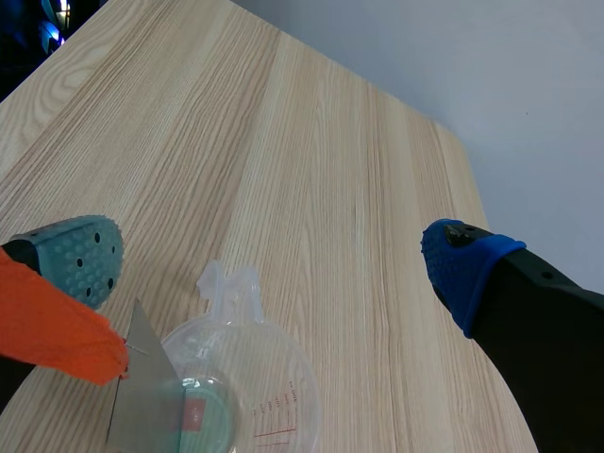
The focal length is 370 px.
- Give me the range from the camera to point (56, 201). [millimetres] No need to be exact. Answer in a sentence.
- It's 274 millimetres away.
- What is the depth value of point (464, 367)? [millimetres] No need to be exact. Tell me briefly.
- Depth: 396 millimetres.
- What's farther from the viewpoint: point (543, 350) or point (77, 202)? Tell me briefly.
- Probably point (77, 202).
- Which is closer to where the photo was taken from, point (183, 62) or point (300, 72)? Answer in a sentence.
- Point (183, 62) is closest.
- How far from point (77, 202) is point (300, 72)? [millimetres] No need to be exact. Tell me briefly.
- Around 385 millimetres.
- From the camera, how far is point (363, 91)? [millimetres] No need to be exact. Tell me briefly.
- About 630 millimetres.
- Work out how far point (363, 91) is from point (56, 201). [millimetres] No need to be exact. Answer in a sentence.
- I'd say 502 millimetres.
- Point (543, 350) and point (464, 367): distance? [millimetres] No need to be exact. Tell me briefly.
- About 371 millimetres apart.
